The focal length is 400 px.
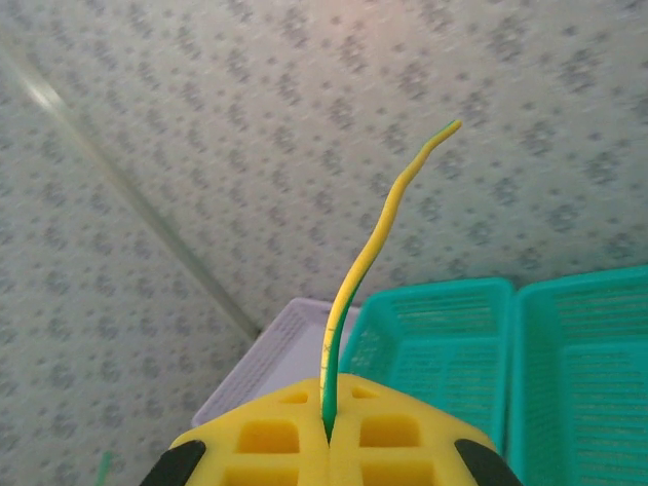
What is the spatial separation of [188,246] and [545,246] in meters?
0.76

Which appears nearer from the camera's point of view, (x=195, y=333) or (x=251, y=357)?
(x=251, y=357)

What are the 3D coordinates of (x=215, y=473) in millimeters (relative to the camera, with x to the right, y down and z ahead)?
(-15, 33, 56)

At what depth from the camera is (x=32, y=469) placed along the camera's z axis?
678 mm

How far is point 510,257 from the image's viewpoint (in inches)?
24.97

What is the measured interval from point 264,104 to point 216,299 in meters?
0.57

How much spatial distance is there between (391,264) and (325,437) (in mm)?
693

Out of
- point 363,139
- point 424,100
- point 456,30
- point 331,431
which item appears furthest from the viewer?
point 363,139

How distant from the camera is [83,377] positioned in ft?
2.50

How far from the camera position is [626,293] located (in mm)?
511

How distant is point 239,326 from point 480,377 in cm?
64.9

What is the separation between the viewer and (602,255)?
0.57m

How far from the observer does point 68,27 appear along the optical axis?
0.68 m

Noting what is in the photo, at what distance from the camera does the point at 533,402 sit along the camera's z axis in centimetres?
46.9

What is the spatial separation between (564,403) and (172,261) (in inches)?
32.34

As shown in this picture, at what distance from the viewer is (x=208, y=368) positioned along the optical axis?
0.98 meters

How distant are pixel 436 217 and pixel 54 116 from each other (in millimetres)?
769

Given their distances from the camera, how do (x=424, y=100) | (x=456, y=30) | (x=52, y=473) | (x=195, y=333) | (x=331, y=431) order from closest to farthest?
(x=331, y=431) → (x=456, y=30) → (x=424, y=100) → (x=52, y=473) → (x=195, y=333)

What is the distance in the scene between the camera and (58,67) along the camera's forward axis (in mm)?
747

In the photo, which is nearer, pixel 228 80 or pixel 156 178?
pixel 228 80

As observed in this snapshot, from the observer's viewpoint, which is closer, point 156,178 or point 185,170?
point 185,170

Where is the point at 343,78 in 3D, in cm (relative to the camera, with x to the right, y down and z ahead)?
(2.7, -22.6, 55.2)

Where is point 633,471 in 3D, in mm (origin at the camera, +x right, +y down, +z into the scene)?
(338, 249, 434)
